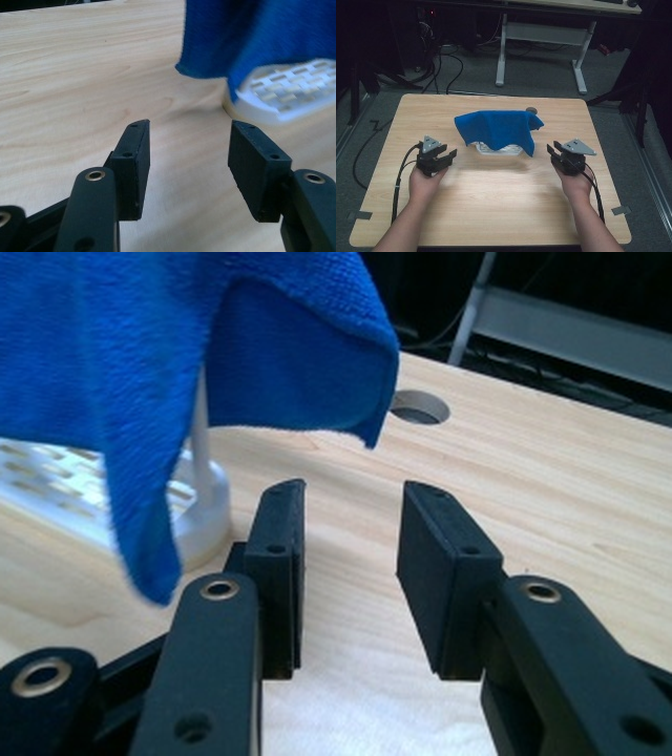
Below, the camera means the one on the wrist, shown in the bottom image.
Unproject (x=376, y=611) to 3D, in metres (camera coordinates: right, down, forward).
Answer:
(0.019, 0.050, 0.213)

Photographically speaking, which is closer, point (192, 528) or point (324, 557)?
point (192, 528)

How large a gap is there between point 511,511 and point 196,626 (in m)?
0.249

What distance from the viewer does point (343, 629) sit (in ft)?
0.666

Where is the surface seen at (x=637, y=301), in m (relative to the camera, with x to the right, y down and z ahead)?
(1.025, -0.691, 1.588)

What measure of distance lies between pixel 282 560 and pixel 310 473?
20.7 cm

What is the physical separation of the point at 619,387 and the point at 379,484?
1864 millimetres

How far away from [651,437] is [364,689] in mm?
318

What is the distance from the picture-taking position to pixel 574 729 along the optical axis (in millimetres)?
50

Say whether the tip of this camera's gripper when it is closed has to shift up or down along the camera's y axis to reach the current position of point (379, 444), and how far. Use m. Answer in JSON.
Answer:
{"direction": "up", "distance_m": 0.047}

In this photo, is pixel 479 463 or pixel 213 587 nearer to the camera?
pixel 213 587

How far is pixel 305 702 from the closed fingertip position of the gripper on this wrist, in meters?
0.094

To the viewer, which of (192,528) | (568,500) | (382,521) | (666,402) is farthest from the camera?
(666,402)

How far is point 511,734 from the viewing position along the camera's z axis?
64mm

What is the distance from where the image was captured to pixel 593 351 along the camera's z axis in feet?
4.610

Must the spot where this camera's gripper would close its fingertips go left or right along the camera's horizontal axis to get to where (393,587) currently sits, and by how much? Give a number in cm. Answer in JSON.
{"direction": "right", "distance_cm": 2.4}

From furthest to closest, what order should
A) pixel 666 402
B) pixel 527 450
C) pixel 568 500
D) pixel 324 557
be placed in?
pixel 666 402
pixel 527 450
pixel 568 500
pixel 324 557

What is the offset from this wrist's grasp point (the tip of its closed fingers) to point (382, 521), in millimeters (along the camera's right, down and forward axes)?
(22, 4, 144)

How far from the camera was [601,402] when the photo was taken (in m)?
1.750

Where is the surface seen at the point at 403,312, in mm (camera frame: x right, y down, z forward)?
(281, -795, 1897)

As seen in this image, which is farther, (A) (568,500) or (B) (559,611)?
(A) (568,500)

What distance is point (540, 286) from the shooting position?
1.662m

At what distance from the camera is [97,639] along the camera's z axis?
0.603ft

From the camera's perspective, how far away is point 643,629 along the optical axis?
0.226m

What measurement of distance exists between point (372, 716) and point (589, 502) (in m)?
0.204

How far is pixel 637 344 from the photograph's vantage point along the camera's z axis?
53.04 inches

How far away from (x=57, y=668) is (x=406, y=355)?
40.3 cm
